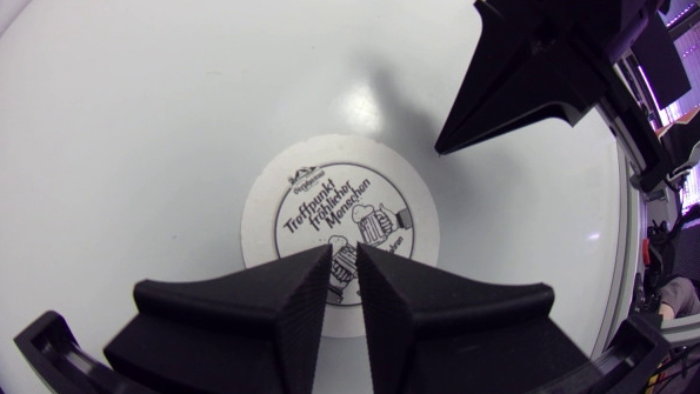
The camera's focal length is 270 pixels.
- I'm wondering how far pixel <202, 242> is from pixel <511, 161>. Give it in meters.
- 0.206 meters
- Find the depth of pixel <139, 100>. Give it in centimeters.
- 10.9 centimeters
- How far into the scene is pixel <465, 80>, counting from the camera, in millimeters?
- 111 millimeters
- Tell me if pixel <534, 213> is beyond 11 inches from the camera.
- no
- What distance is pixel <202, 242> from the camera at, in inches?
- 4.3 inches
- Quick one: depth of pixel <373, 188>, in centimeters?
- 13.7 centimeters
